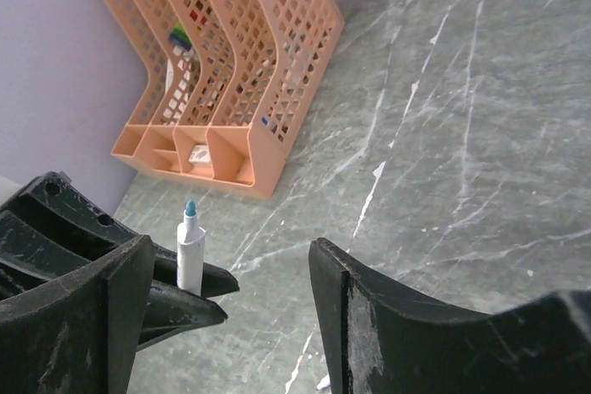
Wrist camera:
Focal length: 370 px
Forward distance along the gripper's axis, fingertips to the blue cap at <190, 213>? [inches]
0.6 inches
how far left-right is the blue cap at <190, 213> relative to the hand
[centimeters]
Left by 1.8 centimeters
